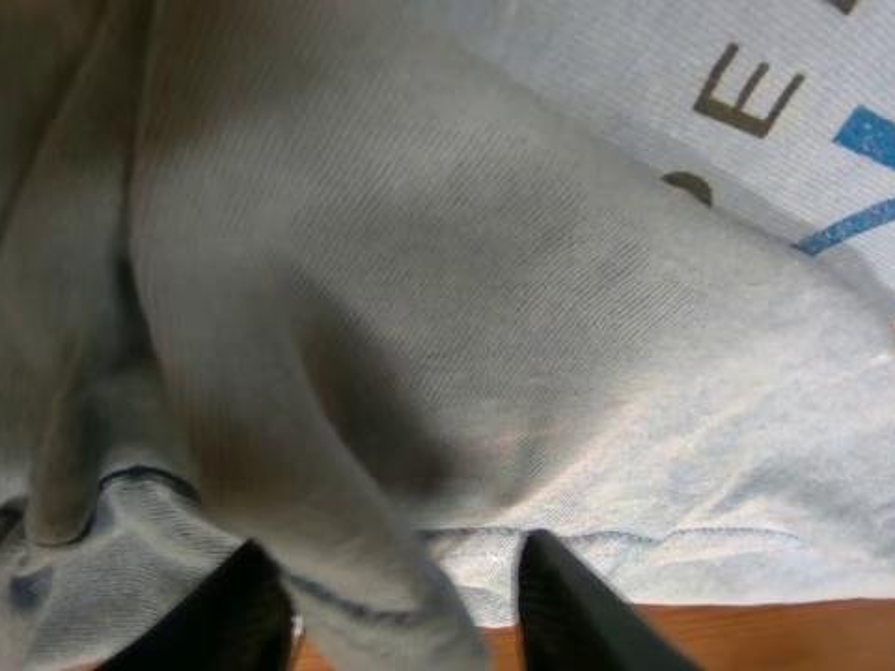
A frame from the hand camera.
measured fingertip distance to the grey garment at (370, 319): 1.6 in
